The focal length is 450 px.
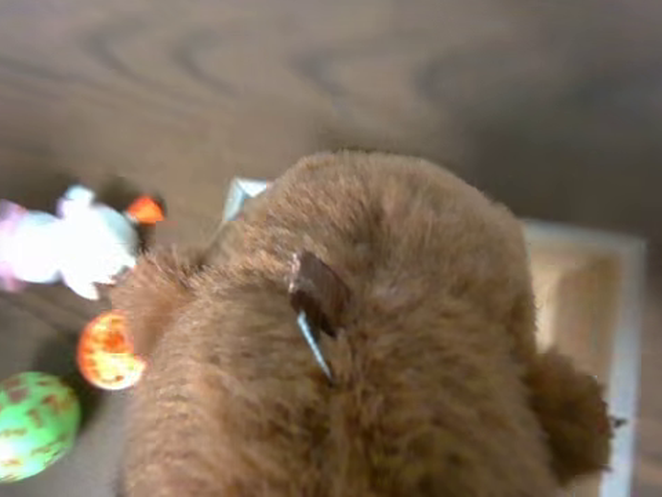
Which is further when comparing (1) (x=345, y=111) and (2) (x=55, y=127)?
(2) (x=55, y=127)

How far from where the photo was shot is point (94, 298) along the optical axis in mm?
321

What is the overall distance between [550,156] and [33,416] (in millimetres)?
377

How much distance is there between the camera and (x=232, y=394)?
72mm

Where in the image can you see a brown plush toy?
(360, 332)

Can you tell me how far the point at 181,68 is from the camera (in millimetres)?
370

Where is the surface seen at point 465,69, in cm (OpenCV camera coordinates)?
(9.8, -13.1, 32.6)

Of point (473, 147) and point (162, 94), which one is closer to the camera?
point (473, 147)

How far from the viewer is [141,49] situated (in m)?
0.381

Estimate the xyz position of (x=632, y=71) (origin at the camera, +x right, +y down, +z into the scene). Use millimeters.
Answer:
(208, -122, 306)

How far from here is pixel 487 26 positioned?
0.330 meters

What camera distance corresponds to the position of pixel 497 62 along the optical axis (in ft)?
1.061

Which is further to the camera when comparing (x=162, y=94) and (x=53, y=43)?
(x=53, y=43)

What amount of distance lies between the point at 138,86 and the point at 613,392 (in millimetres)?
390

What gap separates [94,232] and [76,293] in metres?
0.073

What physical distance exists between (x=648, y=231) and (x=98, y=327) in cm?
37.1

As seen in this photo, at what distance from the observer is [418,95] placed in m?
0.329

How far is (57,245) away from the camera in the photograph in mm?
315
